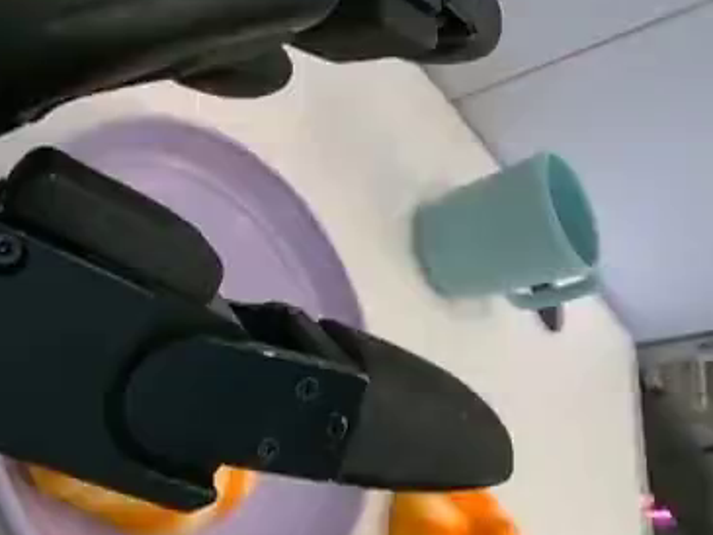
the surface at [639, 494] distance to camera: 70.9 cm
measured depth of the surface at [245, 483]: 32.3 cm
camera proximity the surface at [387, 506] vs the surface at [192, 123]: the surface at [192, 123]
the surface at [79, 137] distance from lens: 28.1 cm
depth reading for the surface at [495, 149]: 64.7 cm
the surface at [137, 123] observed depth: 30.4 cm
